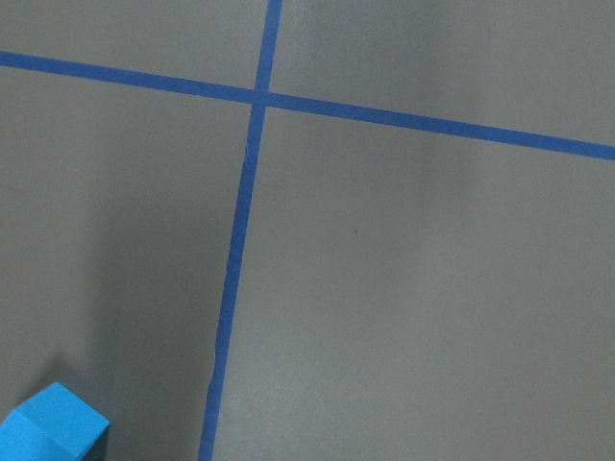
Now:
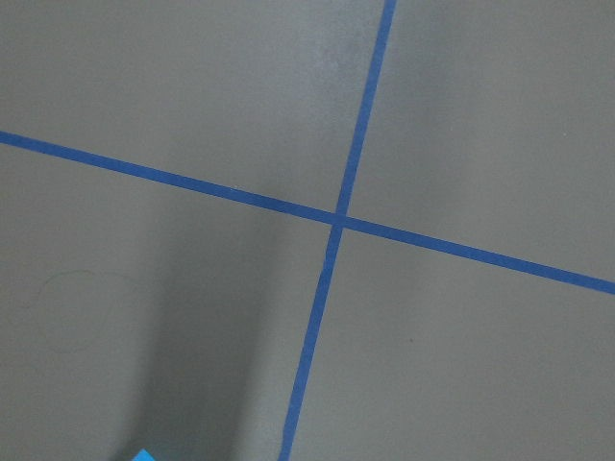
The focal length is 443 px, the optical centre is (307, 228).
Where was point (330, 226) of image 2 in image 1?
[249, 105]
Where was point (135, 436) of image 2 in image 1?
[45, 366]
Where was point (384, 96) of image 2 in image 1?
out of view
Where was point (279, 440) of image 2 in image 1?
[211, 355]
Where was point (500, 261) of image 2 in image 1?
[453, 130]
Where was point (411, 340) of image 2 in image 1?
[355, 230]
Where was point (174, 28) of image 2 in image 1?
out of view
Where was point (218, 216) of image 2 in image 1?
[114, 105]
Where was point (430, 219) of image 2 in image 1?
[368, 87]
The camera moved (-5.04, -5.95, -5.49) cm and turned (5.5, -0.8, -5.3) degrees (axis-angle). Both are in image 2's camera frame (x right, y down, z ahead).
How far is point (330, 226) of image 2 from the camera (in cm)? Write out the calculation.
Match in image 1: (249, 105)
Lens distortion: small
Without the rotation = (249, 105) rotated by (-5.5, 0.8, 5.3) degrees = (266, 145)
Shift in y = 145 − 226 = -81 px
Pixels from centre = 145 − 228 = -83 px
Depth = (focal length × move down − pixels from centre × move ahead) ÷ shift = (443 × (-5.95) − (-83) × (-5.49)) ÷ (-81) = (-2635.85 − 455.67) ÷ (-81) = -3091.52 ÷ (-81) = 38.2 cm
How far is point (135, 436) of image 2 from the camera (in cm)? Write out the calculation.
Match in image 1: (45, 366)
Lens distortion: small
Without the rotation = (45, 366) rotated by (-5.5, 0.8, 5.3) degrees = (31, 387)
Shift in x = 31 − 135 = -104 px
Pixels from centre = 31 − 307 = -276 px
Depth = (focal length × move right − pixels from centre × move ahead) ÷ shift = (443 × (-5.04) − (-276) × (-5.49)) ÷ (-104) = (-2232.72 − 1515.24) ÷ (-104) = -3747.96 ÷ (-104) = 36.0 cm
